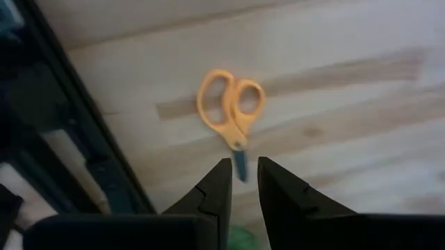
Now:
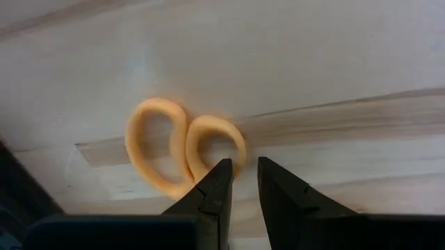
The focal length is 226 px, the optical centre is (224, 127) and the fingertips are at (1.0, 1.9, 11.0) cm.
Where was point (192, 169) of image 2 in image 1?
[235, 113]
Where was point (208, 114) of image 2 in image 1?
[247, 80]
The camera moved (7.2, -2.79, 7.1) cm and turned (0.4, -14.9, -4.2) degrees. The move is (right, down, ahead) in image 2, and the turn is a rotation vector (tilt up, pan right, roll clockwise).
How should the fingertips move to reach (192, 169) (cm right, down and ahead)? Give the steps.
In image 1: (235, 113)
Lens distortion: small
Corrected for the turn = (235, 113) rotated by (-0.4, 14.9, 4.2) degrees = (297, 117)
Disparity in x = 297 - 192 = 105 px
Pixels from centre = 297 - 224 = 73 px
Depth = (focal length * move right - pixels from centre * move ahead) / disparity = (226 * 7.2 - 73 * 7.1) / 105 = (1627.2 - 518.3) / 105 = 1108.9 / 105 = 10.6 cm
Right of the camera = (x - centre x) * depth / focal length = (192 - 224) * 10.6 / 226 = -1.5 cm
Down from the camera = (y - centre y) * depth / focal length = (169 - 127) * 10.6 / 226 = 2.0 cm
From the fingertips = (right, down, depth) - fingertips = (-1.5, 2.0, 10.6) - (1.0, 1.9, 11.0) = (-2.5, 0.1, -0.4) cm
Would closing now pinch that exact spot? maybe
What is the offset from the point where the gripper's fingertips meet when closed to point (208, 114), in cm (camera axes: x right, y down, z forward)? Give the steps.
In image 1: (247, 80)
Lens distortion: small
Corrected for the turn = (247, 80) rotated by (-0.4, 14.9, 4.2) degrees = (313, 83)
Disparity in x = 313 - 208 = 105 px
Pixels from centre = 313 - 224 = 89 px
Depth = (focal length * move right - pixels from centre * move ahead) / disparity = (226 * 7.2 - 89 * 7.1) / 105 = (1627.2 - 631.9) / 105 = 995.3 / 105 = 9.5 cm
Right of the camera = (x - centre x) * depth / focal length = (208 - 224) * 9.5 / 226 = -0.7 cm
Down from the camera = (y - centre y) * depth / focal length = (114 - 127) * 9.5 / 226 = -0.5 cm
From the fingertips = (right, down, depth) - fingertips = (-0.7, -0.5, 9.5) - (1.0, 1.9, 11.0) = (-1.7, -2.4, -1.5) cm
Would closing now pinch that exact spot? no
